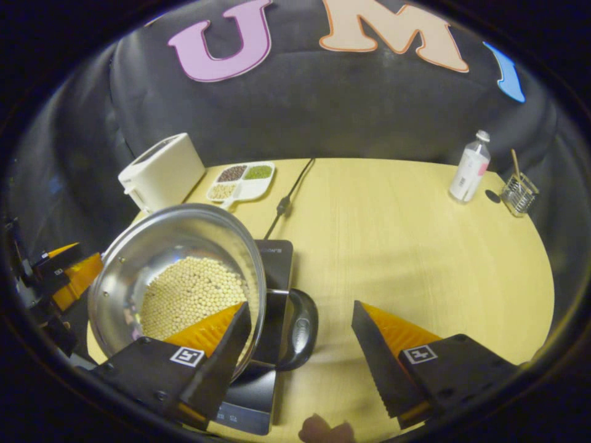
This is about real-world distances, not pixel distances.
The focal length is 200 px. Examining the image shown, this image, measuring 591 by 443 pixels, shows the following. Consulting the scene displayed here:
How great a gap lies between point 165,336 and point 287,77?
56.7 centimetres

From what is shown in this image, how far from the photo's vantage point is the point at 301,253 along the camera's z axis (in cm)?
31.7

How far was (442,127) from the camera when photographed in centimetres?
33.9

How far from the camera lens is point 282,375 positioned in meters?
0.178

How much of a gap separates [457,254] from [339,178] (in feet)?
1.039

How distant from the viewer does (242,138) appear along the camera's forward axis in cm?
48.2

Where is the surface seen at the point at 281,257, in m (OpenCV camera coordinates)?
(-0.019, 0.052, 0.246)

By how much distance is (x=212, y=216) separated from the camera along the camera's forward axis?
215 mm

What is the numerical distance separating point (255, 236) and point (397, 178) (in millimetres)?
353

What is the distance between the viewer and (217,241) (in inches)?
9.05

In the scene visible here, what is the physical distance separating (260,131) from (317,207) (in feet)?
0.949

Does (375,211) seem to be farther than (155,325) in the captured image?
Yes

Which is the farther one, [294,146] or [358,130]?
[294,146]

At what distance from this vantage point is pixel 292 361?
156mm

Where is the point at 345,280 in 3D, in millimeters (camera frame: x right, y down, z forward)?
(73, 98, 271)

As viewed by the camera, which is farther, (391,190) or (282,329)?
(391,190)

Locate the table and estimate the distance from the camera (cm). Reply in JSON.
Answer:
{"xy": [411, 246], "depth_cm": 28.8}

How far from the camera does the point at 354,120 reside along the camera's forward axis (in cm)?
40.2
